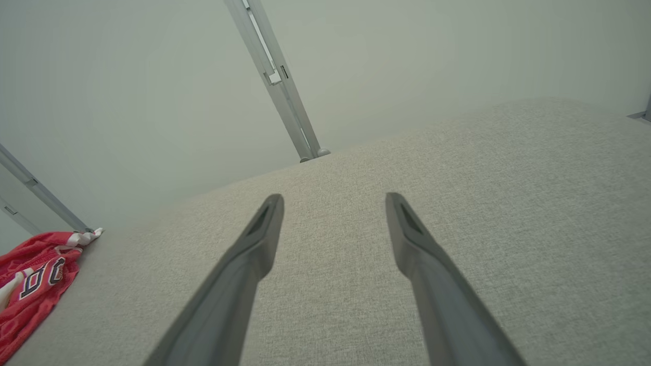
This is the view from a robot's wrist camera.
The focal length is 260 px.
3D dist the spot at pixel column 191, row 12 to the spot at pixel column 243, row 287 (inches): 29.5
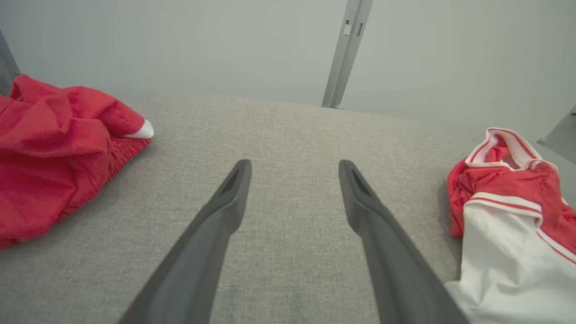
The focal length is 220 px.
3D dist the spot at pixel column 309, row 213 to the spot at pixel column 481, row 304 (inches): 5.7
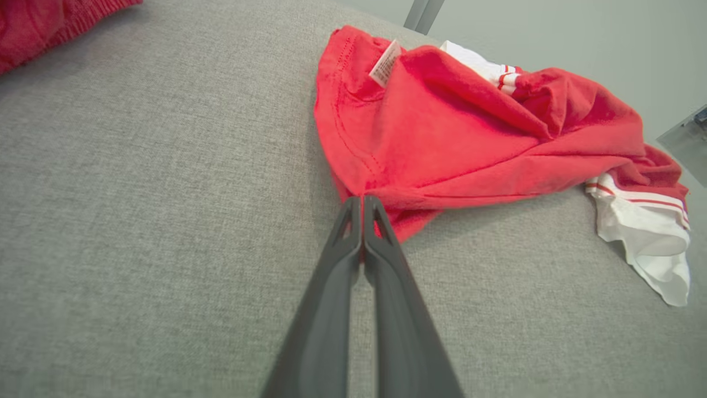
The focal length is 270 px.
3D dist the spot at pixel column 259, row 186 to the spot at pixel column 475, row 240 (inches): 5.2
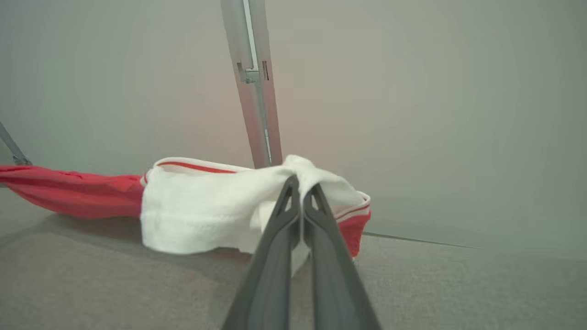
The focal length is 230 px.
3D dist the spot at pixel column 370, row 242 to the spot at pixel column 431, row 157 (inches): 11.3
